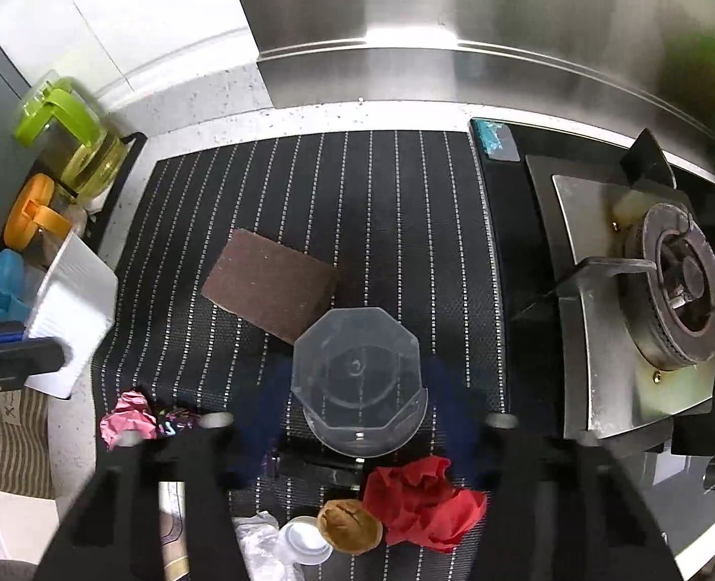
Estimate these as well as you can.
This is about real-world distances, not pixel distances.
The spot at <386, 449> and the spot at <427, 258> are 0.115m apart.
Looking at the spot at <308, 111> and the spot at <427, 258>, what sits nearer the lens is the spot at <427, 258>.
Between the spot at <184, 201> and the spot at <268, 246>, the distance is 0.122m.
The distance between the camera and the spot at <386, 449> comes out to 0.148m.
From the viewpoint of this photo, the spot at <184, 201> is 0.230m away.
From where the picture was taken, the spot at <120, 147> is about 0.251m away.
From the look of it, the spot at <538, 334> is 0.164m from the camera.
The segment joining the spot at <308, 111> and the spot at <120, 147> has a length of 0.227m.
